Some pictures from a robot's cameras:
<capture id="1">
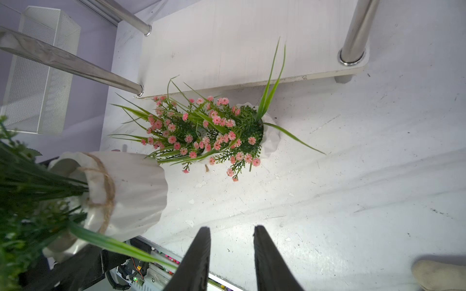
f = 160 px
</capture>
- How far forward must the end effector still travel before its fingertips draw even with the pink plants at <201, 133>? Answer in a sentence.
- The approach depth from the fingertips to the pink plants at <201, 133> is about 6.2 inches.
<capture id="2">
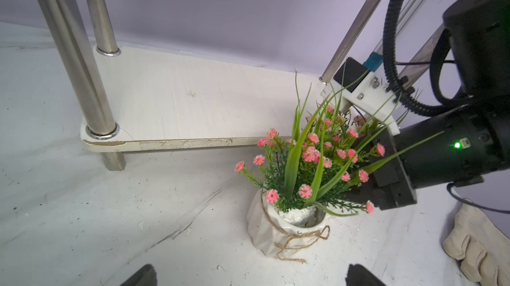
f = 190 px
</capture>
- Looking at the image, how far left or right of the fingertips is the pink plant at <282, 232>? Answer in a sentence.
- For the fingers to line up with the pink plant at <282, 232>, the hand should shift 1.3 inches to the right.
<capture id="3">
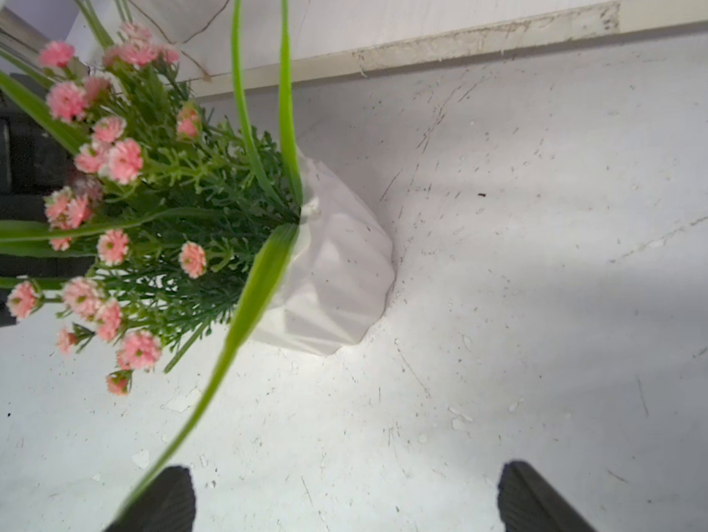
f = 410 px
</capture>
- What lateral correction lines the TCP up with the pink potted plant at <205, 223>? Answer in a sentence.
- Measured left/right from the fingertips, the pink potted plant at <205, 223> sits 1.7 inches to the left.
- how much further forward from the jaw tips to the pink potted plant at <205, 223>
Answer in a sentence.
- Projected onto the approach axis, the distance from the fingertips to the pink potted plant at <205, 223> comes to 2.2 inches.
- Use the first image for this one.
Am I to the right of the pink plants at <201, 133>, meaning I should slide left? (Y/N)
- Y.
